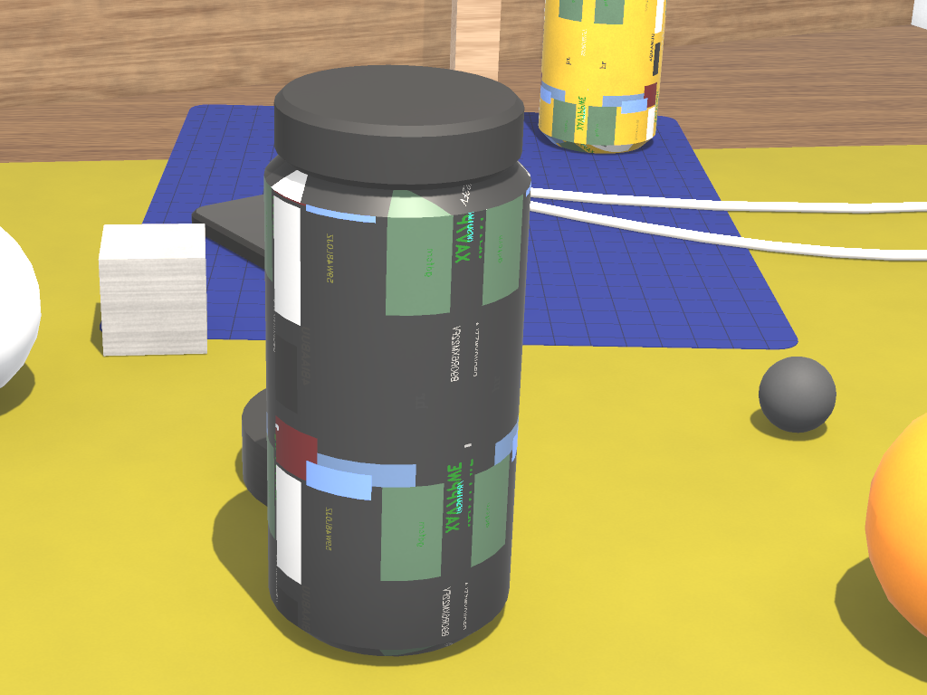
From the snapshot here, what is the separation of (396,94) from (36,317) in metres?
0.198

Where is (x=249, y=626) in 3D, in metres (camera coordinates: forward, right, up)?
(0.444, -0.056, -0.073)

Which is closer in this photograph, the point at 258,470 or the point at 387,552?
the point at 387,552

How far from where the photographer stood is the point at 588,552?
1.594ft

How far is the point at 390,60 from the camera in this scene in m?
4.639

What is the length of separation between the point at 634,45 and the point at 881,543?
1.447 ft

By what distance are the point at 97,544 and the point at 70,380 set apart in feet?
0.374

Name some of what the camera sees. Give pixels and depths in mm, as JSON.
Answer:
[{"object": "jar", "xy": [394, 353], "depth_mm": 394}, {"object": "block", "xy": [153, 289], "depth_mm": 592}]

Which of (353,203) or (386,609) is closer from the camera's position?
(353,203)

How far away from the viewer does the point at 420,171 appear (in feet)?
1.245

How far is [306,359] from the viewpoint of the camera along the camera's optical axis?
0.402 metres

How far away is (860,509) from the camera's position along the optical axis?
0.516m

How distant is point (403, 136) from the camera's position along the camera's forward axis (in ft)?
1.233

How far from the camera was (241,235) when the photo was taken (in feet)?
2.282

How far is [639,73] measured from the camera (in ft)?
2.733

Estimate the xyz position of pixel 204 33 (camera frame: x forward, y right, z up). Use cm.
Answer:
(436.1, -66.8, 80.7)

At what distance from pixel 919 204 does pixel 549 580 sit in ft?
1.260

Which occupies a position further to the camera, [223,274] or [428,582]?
[223,274]
